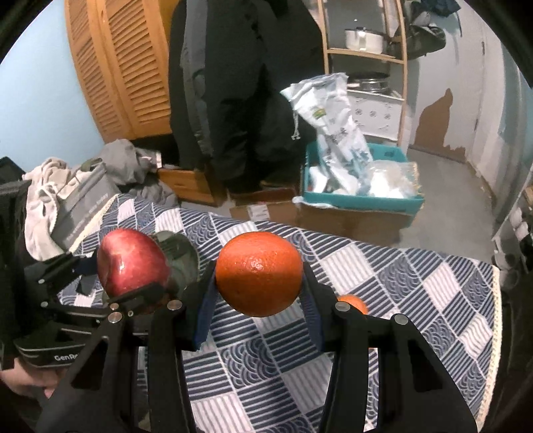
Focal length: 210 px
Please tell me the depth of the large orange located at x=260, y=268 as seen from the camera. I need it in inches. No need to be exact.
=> about 4 inches
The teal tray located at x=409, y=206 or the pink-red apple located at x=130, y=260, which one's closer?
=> the pink-red apple
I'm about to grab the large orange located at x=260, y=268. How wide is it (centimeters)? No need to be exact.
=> about 5 centimeters
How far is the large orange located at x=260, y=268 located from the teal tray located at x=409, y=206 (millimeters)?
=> about 538 millimeters
